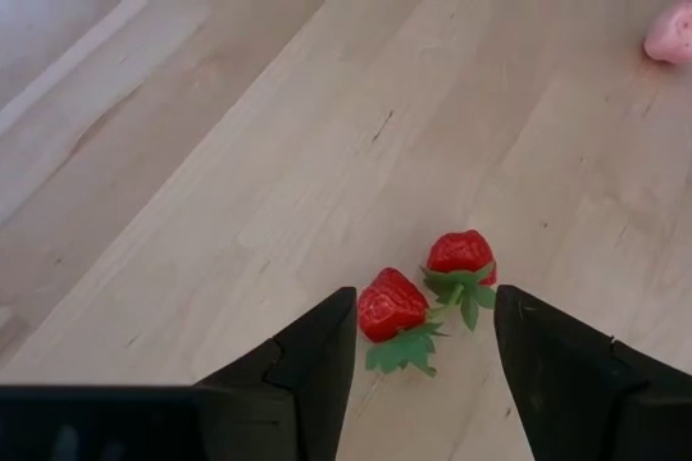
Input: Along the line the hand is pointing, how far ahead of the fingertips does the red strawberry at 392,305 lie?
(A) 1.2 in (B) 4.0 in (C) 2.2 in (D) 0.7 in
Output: (C)
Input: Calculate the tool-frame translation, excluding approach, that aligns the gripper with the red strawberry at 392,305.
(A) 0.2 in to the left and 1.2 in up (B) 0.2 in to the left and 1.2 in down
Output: (B)
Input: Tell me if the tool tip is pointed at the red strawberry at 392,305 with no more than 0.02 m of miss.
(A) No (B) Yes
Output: (A)
